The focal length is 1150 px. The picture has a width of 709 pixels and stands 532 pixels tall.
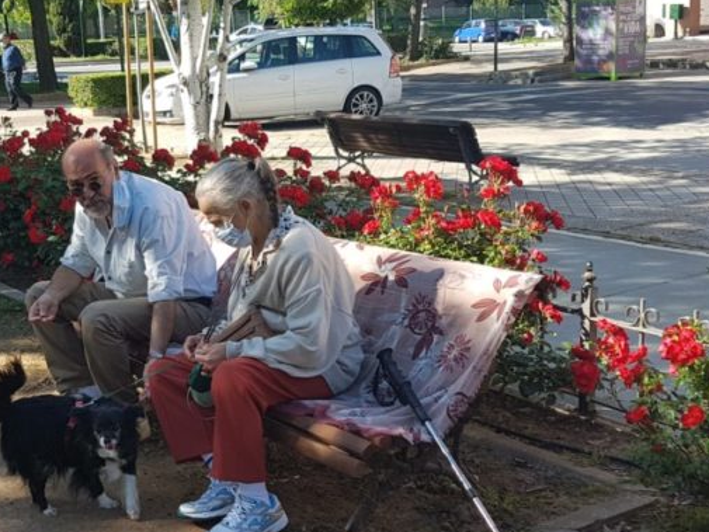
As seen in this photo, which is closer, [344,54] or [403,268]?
[403,268]

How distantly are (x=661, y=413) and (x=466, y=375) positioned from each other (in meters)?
0.64

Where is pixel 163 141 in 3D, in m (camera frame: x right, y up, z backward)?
(-2.93, 1.92, -17.46)

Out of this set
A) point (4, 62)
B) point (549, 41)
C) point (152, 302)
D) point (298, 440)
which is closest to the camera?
point (298, 440)

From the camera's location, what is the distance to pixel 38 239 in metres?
6.50

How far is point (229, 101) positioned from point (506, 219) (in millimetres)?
13573

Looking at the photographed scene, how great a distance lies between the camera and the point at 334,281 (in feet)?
13.1

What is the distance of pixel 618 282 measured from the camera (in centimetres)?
762

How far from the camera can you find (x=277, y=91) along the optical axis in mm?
18637

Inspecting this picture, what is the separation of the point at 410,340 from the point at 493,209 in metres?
1.35

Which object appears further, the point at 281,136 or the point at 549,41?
the point at 549,41

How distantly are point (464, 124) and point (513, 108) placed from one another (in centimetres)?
1108

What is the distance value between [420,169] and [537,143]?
3.05 m

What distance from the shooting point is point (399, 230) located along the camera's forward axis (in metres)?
5.60

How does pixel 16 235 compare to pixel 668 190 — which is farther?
pixel 668 190

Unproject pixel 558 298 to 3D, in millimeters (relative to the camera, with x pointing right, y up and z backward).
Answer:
(1246, -198, -7120)

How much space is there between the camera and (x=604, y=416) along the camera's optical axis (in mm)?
5073

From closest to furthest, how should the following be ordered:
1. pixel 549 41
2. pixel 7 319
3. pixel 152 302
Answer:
pixel 152 302 → pixel 7 319 → pixel 549 41

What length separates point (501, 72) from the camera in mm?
29062

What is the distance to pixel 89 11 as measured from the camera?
66.9 metres

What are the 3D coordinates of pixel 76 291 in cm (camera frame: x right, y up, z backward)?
(-126, -11, -512)

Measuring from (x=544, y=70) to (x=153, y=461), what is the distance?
25030 mm

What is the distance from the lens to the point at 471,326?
401 centimetres
